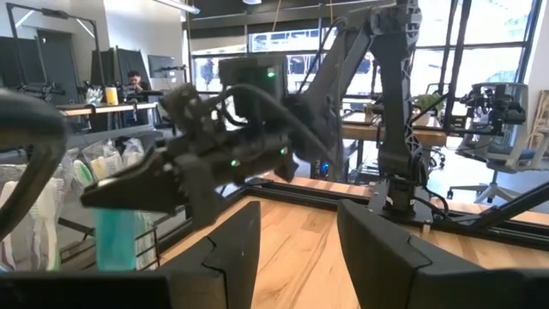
How far back from the lens is point 362,48?
0.38 meters

How far are point 257,25 and point 486,172 from each other?
3.83 meters

Is point 534,37 nearer to the camera than point 486,172, or the other way round?
point 486,172

How far into the scene is point 257,25, counting from the camera?
4.59 meters

I want to know how far point 362,48 is from point 141,106.
3.55 meters

dist point 534,37 to point 27,19?
5.87 meters

Report the depth value at point 36,18.
3.04 meters

i need the depth for point 27,19
2.94 meters

